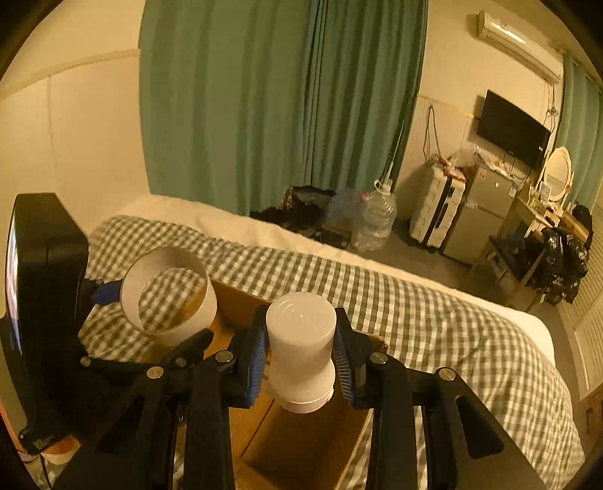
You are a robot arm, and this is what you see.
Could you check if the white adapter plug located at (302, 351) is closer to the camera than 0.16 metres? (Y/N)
Y
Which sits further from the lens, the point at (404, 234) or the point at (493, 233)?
point at (404, 234)
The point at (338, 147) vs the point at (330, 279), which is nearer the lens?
point at (330, 279)
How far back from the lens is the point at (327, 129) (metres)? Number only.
1.69
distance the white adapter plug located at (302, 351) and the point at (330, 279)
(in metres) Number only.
0.31
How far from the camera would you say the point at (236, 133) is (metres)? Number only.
1.15
